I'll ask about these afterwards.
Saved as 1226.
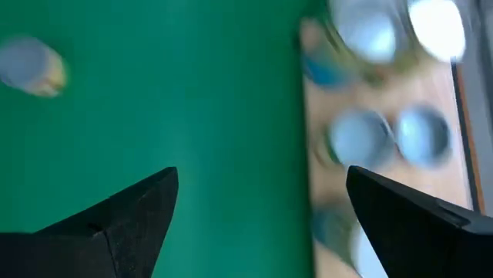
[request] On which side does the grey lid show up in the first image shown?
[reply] left
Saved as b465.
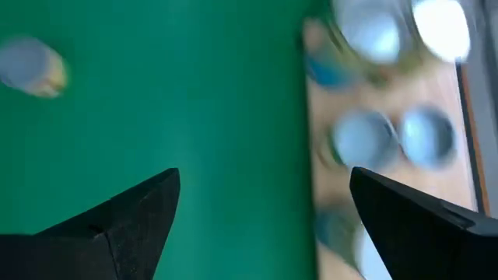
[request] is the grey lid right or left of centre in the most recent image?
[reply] left
